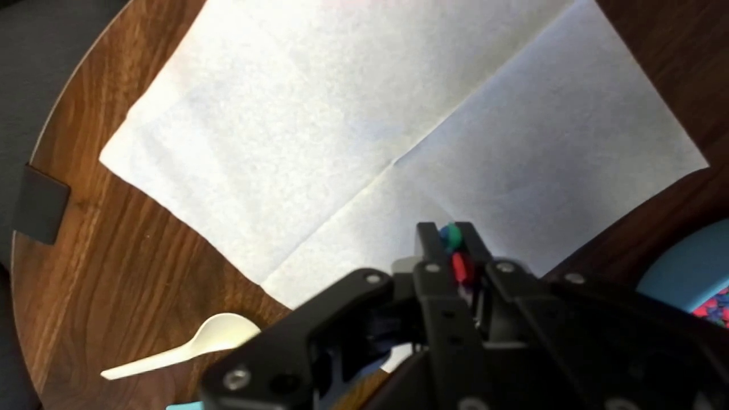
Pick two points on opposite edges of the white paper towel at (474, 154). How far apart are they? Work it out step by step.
True size ≈ 33.1 cm
Edges: (101, 154), (701, 154)
Apparent size = 701 − 101 = 600 px
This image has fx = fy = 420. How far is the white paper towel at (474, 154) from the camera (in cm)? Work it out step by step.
Depth = focal length × true size ÷ apparent size = 420 × 33.1 ÷ 600 = 23.2 cm
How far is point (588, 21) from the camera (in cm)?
19.7
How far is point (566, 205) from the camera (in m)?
0.240
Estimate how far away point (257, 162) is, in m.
0.238
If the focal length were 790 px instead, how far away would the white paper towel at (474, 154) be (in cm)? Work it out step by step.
Depth = focal length × true size ÷ apparent size = 790 × 33.1 ÷ 600 = 43.6 cm
